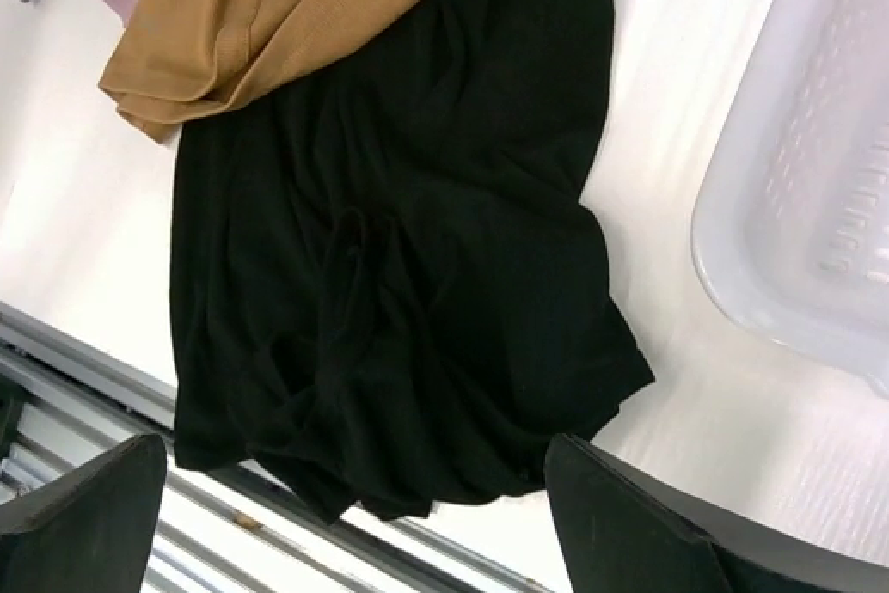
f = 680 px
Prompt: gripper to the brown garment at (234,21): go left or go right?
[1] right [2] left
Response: [2]

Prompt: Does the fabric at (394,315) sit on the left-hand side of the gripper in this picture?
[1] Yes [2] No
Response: [2]

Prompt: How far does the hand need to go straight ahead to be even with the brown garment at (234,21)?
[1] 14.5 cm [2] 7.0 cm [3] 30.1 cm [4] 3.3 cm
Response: [3]

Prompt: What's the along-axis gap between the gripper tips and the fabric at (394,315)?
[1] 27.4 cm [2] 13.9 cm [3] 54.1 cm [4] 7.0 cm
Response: [2]

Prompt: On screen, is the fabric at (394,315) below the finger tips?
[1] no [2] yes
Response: [1]

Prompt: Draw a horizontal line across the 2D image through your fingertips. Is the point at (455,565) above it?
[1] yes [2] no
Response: [2]

